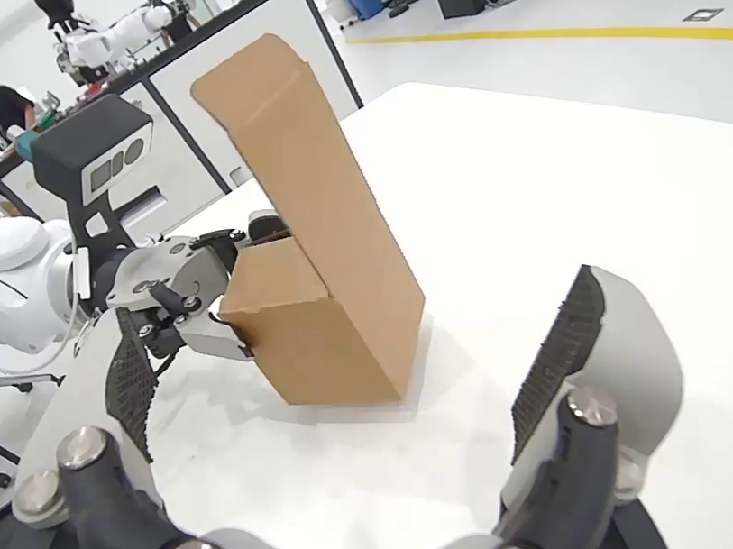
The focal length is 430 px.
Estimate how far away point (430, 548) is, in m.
0.20
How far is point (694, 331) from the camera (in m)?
0.21
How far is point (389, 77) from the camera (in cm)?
338.7
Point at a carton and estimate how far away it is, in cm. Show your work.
Position in the image: (326, 276)
Edge pixels: (208, 71), (370, 404)
Apparent size = √((370 - 208)² + (404 - 71)²) = 370 px
True size ≈ 18.3 cm
Depth = focal length × true size / apparent size = 430 × 18.3 / 370 = 21.3 cm
